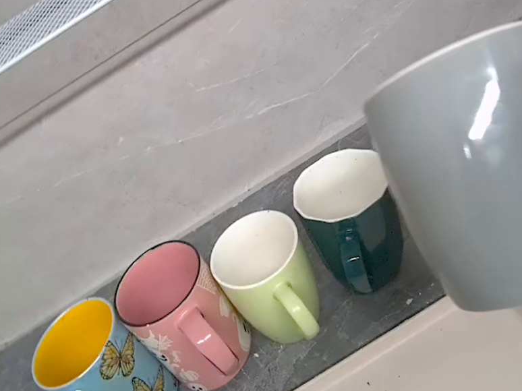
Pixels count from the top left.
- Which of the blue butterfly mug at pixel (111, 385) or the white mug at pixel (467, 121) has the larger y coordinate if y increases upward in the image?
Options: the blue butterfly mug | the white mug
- the white mug
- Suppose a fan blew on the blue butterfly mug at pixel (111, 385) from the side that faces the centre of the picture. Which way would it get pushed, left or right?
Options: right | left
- left
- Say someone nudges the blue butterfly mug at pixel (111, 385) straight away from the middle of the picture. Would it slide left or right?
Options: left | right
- left
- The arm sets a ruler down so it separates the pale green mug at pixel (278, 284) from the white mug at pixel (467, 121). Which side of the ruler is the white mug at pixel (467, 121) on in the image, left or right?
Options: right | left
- right
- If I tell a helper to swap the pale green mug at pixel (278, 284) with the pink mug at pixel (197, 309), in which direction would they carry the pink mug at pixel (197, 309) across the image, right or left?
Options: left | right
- right
